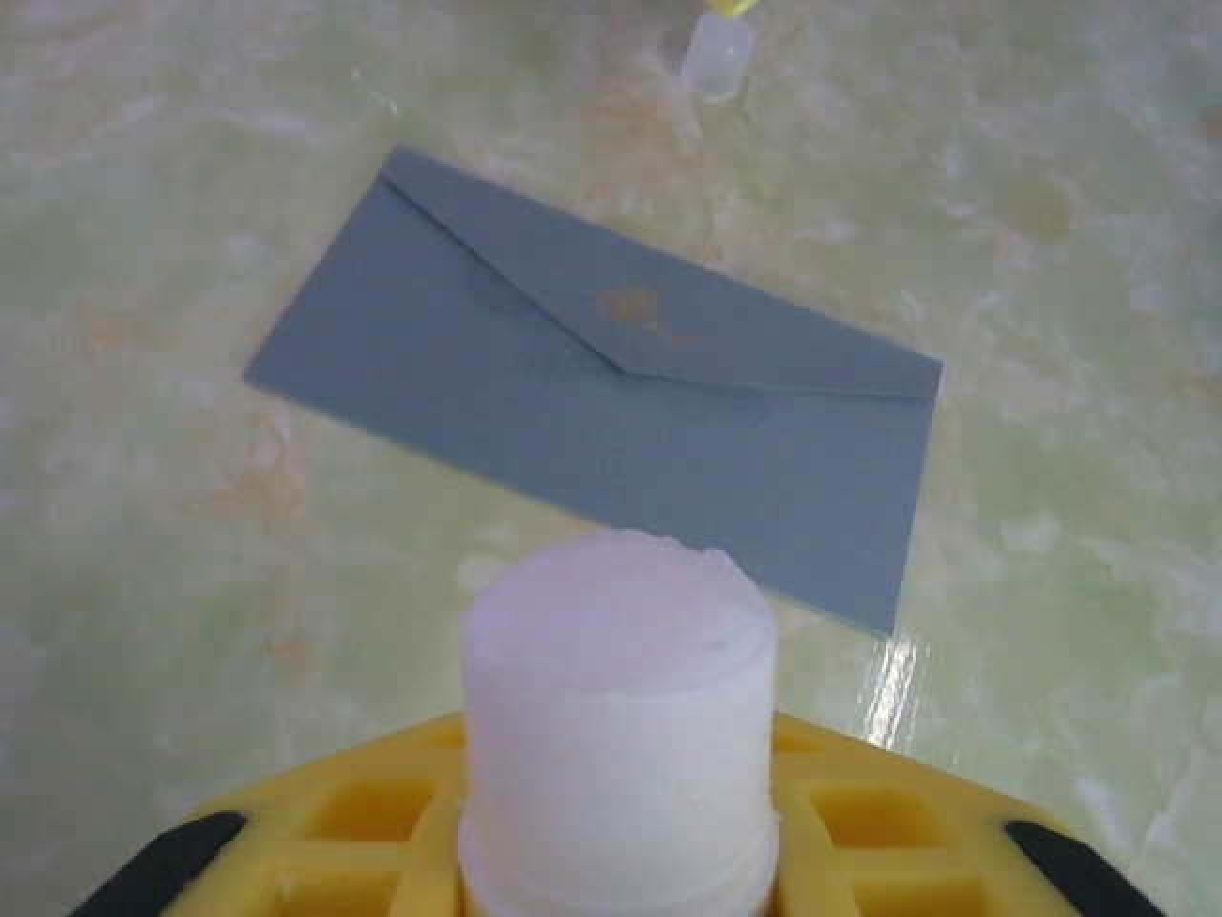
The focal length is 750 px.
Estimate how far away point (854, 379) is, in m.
0.275
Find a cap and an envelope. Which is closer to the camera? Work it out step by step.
Cap: at (716, 54), depth ≈ 30.8 cm
Envelope: at (573, 383), depth ≈ 25.2 cm
Depths: 25.2 < 30.8
Closer: envelope
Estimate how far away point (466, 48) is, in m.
0.309
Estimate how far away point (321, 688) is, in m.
0.204
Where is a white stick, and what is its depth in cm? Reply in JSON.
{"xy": [615, 707], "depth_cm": 4.9}
